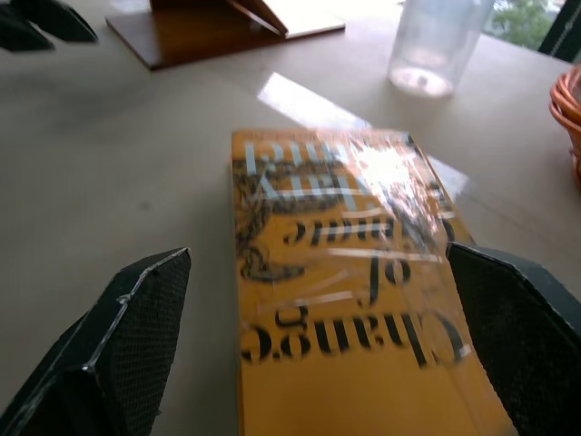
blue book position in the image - No blue book in this image.
